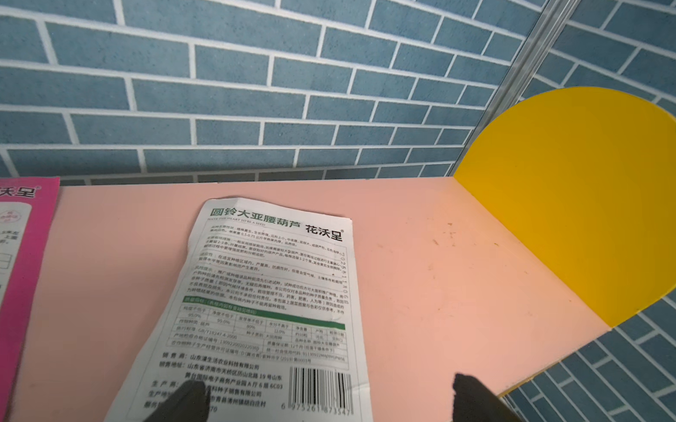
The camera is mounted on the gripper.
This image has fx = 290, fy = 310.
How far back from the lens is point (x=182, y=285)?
15.8 cm.
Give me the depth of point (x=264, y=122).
41.2 cm.
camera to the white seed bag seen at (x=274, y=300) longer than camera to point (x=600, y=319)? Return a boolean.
False
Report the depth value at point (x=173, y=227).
19.2 cm.
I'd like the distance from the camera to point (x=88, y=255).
15.9 cm.
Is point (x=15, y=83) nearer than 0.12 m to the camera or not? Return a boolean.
False
